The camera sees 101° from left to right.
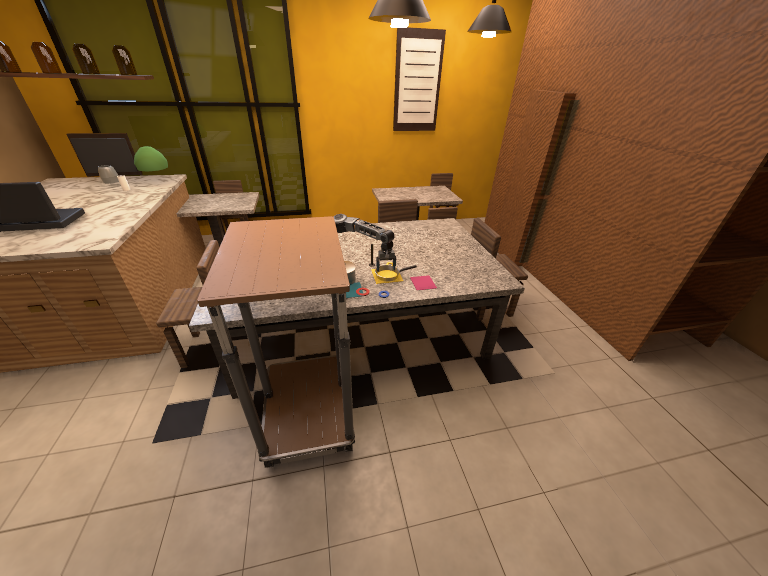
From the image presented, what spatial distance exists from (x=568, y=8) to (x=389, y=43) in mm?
1875

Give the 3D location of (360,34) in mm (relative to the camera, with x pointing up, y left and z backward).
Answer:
(2939, 272, -3698)

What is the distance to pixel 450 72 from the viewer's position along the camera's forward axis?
4114 millimetres

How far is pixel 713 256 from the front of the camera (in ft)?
7.641

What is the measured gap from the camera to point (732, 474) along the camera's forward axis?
6.587ft

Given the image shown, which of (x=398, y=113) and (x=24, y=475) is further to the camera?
(x=398, y=113)

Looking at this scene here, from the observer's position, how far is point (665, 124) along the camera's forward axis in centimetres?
231.1

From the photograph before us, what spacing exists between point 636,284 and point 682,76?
149.1 centimetres

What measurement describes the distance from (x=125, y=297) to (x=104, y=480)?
1.195 m

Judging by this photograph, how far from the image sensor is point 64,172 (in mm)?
3822

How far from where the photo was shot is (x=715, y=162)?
2.050 metres

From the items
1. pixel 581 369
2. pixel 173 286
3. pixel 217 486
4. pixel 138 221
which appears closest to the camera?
pixel 217 486

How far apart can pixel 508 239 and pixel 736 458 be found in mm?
2764

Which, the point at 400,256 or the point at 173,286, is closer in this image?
the point at 400,256

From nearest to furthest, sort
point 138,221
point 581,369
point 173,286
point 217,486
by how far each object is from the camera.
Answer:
1. point 217,486
2. point 138,221
3. point 581,369
4. point 173,286

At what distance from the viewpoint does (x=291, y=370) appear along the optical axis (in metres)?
2.419

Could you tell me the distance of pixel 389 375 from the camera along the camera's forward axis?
2.572 metres

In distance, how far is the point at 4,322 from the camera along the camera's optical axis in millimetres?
2264

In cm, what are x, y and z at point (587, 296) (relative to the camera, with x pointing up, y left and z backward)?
(-8.4, -200.6, -314.5)

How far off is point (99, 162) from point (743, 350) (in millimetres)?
6439

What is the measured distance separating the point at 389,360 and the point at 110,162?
3.426 meters

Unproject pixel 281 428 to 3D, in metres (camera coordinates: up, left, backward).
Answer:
(-0.894, 0.652, -2.030)

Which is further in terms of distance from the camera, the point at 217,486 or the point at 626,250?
the point at 626,250
